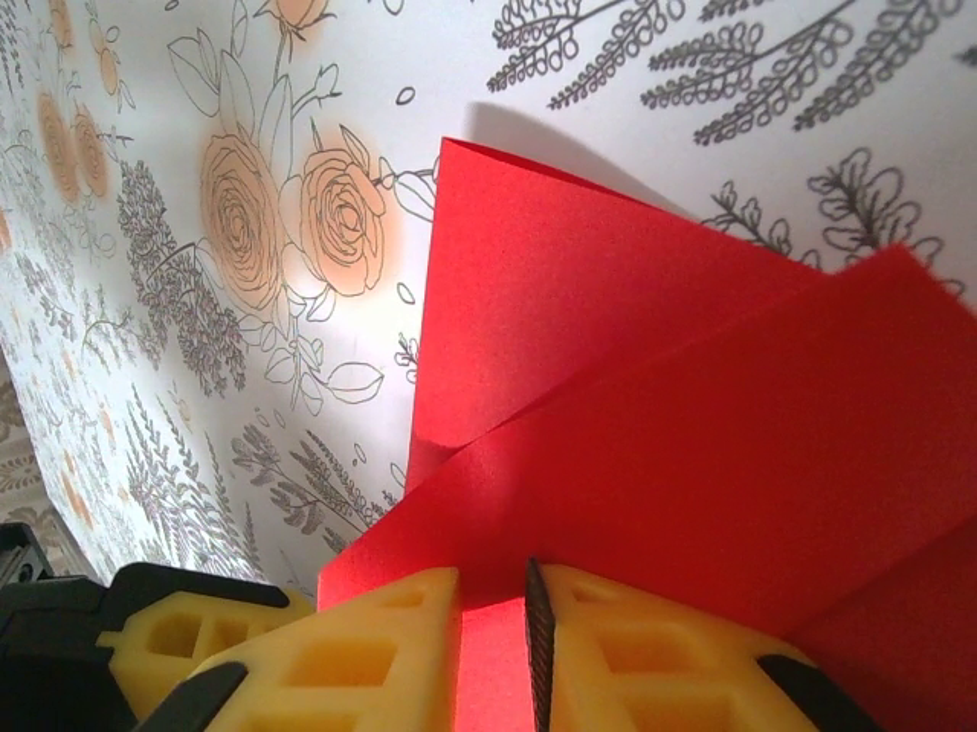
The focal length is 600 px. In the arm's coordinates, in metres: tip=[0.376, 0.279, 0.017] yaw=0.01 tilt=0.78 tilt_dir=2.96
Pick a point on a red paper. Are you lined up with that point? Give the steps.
Red paper: pixel (771, 473)
Spot straight below the gripper: (500, 592)
Error right in the picture ≈ 0.037 m
Error up in the picture ≈ 0.033 m
Picture right, in the arm's axes = (cos(yaw), sin(yaw)) = (cos(0.01), sin(0.01)) = (1.000, 0.010)
Picture up, in the arm's axes = (-sin(yaw), cos(yaw)) = (-0.010, 1.000)
Move = error right · picture right + error up · picture up = 0.037 · (1.000, 0.010) + 0.033 · (-0.010, 1.000) = (0.037, 0.033) m
Target = tip + move = (0.376, 0.279) + (0.037, 0.033) = (0.413, 0.312) m
Distance to move = √(0.037² + 0.033²) = 0.050 m
Lined up (within 0.02 m)? 0.050 ≥ 0.02, so no
